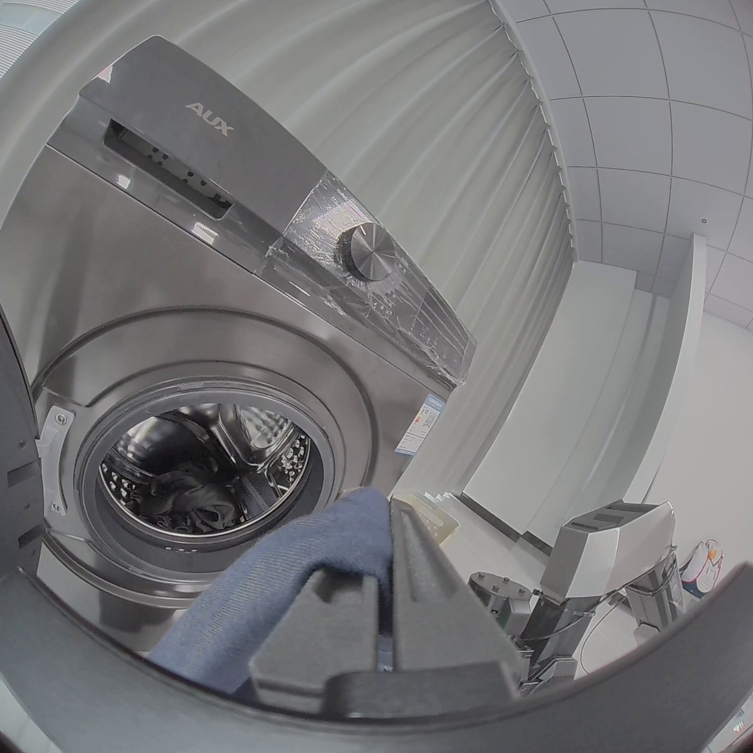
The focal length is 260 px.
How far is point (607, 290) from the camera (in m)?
2.14
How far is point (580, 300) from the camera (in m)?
2.27
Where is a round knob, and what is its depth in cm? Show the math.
Position in the image: (367, 247)
Opposite edges: (358, 225), (380, 280)
Apparent size = √((380 - 358)² + (280 - 225)²) = 59 px
True size ≈ 5.8 cm
Depth = focal length · true size / apparent size = 260 · 5.8 / 59 = 25.6 cm
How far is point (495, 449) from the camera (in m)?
2.29
